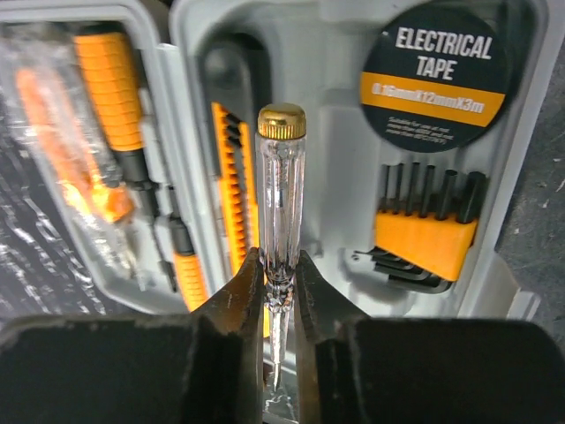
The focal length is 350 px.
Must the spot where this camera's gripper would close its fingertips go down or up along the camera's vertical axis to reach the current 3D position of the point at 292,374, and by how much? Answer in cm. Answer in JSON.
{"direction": "down", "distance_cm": 10.0}

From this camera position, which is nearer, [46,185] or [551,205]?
[551,205]

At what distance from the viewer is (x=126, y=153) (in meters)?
0.175

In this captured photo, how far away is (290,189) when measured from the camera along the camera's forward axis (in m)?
0.105

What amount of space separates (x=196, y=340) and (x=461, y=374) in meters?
0.026

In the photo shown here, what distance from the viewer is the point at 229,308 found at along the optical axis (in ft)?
0.276

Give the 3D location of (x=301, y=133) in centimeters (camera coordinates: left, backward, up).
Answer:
(-0.4, -9.6, 2.3)

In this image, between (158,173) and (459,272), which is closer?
(459,272)

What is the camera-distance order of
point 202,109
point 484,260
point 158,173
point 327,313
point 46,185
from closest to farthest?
point 327,313 < point 484,260 < point 202,109 < point 158,173 < point 46,185

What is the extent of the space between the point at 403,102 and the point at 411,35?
0.063 ft

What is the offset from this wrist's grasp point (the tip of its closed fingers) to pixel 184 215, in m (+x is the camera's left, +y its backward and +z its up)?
(0.052, -0.032, 0.020)

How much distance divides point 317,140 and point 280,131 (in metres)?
0.045

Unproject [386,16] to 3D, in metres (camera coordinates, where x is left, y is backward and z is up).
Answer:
(-0.029, -0.101, 0.059)

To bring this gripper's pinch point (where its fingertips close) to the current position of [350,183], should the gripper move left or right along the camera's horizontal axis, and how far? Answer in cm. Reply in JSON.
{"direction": "right", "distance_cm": 2.6}

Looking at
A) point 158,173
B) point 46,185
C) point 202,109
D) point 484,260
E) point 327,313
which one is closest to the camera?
point 327,313

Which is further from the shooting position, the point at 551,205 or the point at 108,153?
the point at 108,153

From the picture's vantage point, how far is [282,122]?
0.092 m

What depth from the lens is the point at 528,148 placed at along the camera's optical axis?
117mm

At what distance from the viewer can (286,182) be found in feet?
0.339

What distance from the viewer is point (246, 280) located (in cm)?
10.6

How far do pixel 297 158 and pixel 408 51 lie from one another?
4.7cm

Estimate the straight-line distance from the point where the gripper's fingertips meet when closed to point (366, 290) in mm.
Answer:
43

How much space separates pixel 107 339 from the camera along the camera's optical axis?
3.3 cm

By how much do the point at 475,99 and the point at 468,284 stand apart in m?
0.070

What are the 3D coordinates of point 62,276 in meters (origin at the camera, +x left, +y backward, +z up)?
(0.232, -0.355, -0.063)

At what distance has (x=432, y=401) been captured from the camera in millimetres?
30

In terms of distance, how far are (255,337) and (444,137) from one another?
8.5cm
